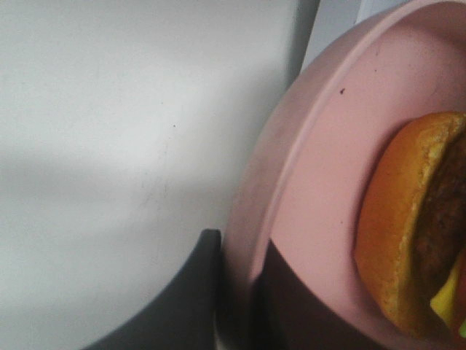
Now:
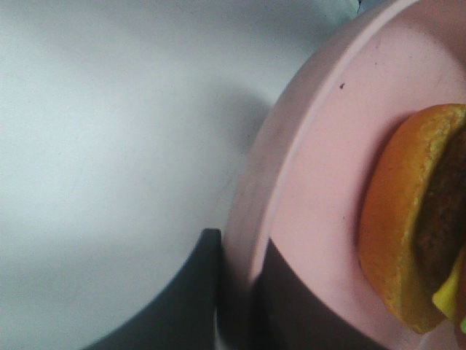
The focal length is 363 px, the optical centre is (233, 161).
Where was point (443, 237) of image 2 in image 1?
moved
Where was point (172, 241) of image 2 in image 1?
[49, 316]
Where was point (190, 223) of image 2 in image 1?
[79, 285]
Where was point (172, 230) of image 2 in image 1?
[45, 302]
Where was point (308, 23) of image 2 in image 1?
out of view
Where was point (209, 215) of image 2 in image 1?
[115, 266]
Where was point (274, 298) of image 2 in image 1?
on the gripper
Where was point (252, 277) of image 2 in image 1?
moved
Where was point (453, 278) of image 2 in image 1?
moved
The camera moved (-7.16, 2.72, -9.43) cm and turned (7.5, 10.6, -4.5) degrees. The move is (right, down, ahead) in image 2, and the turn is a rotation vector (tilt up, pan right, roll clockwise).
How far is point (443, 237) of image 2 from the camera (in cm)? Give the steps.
Same point in image 1: it moved, so can't triangulate
Estimated depth ~ 12.3 cm
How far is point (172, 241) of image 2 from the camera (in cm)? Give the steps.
Same point in image 1: (49, 316)
Lens distortion: small
Without the rotation = (49, 316) rotated by (-7.5, -10.6, 4.5) degrees = (-81, 380)
Parallax in x = -81 - 172 = -253 px
Pixels from centre = -81 - 233 = -314 px
Depth = (focal length * move right - pixels from centre * move ahead) / parallax = (363 * (-7.16) - (-314) * (-9.43)) / (-253) = (-2599.08 - 2961.02) / (-253) = -5560.1 / (-253) = 22.0 cm
